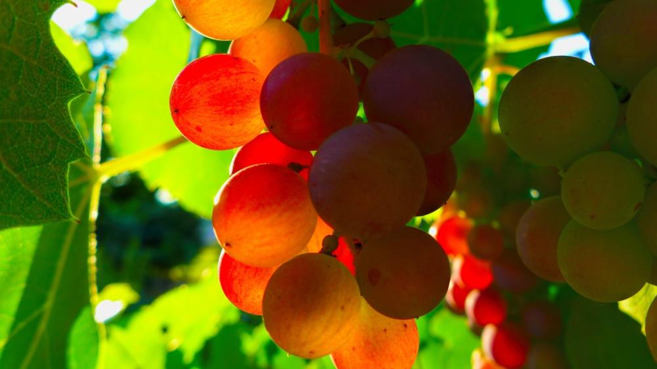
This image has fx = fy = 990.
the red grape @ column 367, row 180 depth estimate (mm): 144
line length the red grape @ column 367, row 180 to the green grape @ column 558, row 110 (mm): 37
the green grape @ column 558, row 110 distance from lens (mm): 160
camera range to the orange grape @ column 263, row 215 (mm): 163
